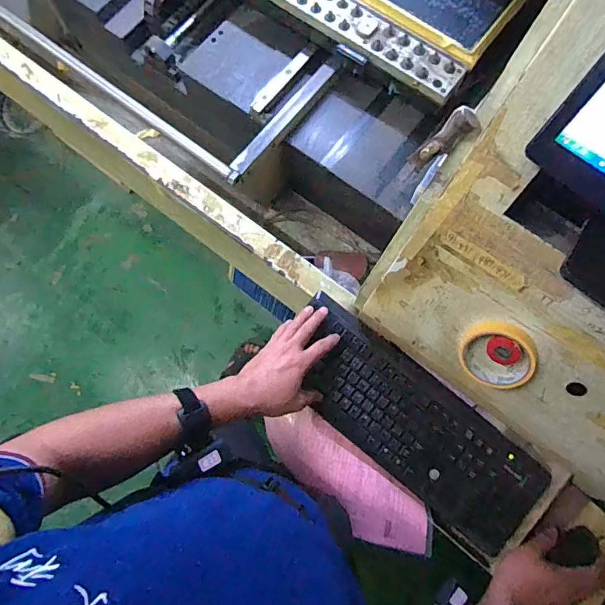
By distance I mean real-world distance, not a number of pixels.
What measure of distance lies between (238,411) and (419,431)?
0.289 meters

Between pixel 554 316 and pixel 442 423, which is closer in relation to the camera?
pixel 554 316

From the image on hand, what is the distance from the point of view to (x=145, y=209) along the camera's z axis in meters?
1.793

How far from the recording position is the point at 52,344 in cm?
168.9

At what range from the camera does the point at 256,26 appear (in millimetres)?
983

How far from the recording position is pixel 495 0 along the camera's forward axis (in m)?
0.844

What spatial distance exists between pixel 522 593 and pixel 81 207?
1.918m

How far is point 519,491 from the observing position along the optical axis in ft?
2.153

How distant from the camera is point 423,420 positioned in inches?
26.06

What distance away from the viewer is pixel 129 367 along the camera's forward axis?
164.6 cm

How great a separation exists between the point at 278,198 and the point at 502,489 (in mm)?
782

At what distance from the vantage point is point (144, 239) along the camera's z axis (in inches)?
69.86

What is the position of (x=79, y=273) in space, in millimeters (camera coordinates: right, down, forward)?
(-893, -118, 1756)

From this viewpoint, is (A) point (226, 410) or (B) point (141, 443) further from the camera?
(A) point (226, 410)

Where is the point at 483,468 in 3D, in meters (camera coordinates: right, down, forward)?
(0.271, 0.248, 0.656)

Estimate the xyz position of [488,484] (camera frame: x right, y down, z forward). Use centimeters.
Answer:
(27.8, 27.1, 65.3)

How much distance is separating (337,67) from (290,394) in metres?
0.690

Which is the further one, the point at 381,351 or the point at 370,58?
the point at 370,58

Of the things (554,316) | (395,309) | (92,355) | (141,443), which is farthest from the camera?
(92,355)

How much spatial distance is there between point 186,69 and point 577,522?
1.136 m

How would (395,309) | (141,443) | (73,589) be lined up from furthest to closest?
(395,309), (141,443), (73,589)

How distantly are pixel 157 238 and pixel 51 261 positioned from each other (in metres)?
0.435

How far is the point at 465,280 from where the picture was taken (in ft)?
1.800
